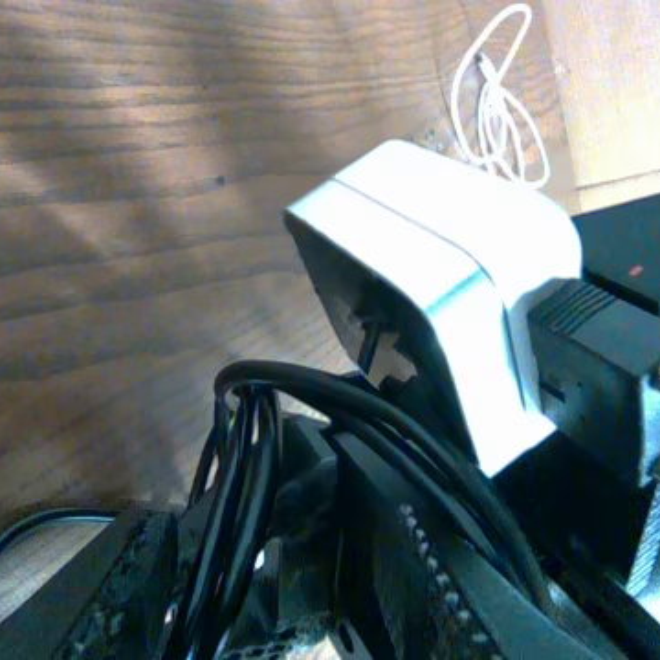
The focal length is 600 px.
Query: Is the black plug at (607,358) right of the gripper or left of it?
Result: right
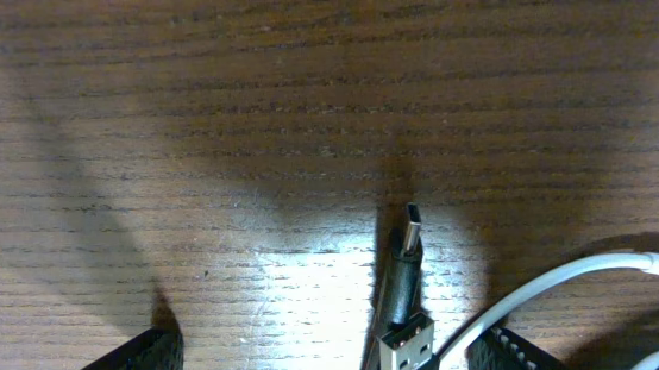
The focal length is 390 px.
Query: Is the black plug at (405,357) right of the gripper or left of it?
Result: right
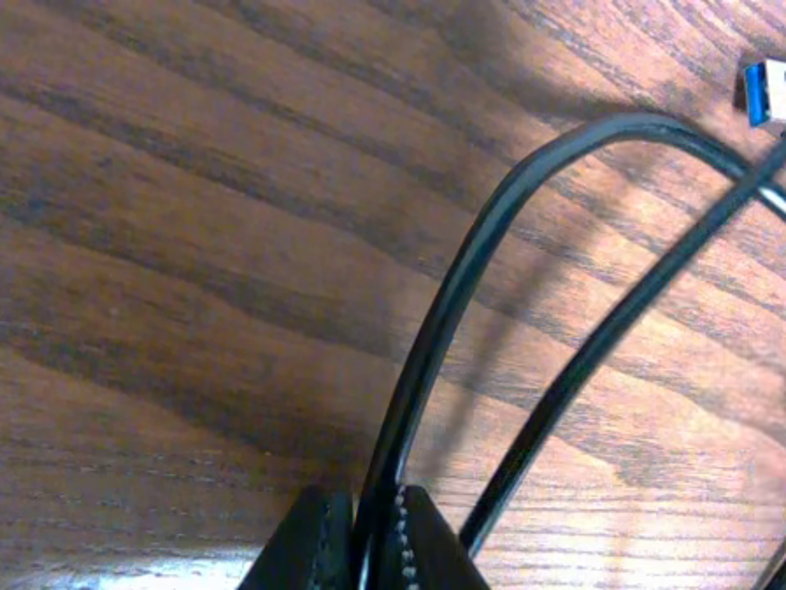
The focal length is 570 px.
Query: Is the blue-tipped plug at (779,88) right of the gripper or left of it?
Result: right
